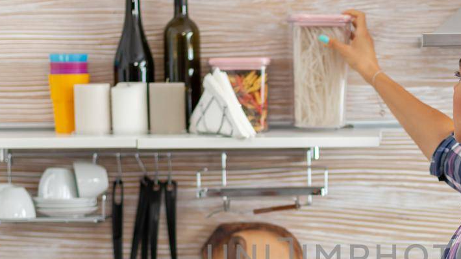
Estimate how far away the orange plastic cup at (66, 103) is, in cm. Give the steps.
Endpoints: (68, 73), (68, 134)
True span ≈ 13.7 cm
Span in the image = 134 − 73 = 61 px
Focal length ≈ 950 px
Distance = focal length × true span ÷ span in the image = 950 × 13.7 ÷ 61 = 213.4 cm
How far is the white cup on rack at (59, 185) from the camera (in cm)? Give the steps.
Endpoints: (37, 187), (76, 187)
True span ≈ 8.7 cm
Span in the image = 76 − 37 = 39 px
Distance = focal length × true span ÷ span in the image = 950 × 8.7 ÷ 39 = 211.9 cm
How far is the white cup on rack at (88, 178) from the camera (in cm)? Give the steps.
Endpoints: (90, 162), (90, 198)
True span ≈ 8.2 cm
Span in the image = 198 − 162 = 36 px
Distance = focal length × true span ÷ span in the image = 950 × 8.2 ÷ 36 = 216.4 cm
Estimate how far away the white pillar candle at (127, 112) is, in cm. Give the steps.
Endpoints: (129, 82), (129, 135)
True span ≈ 11.7 cm
Span in the image = 135 − 82 = 53 px
Distance = focal length × true span ÷ span in the image = 950 × 11.7 ÷ 53 = 209.7 cm
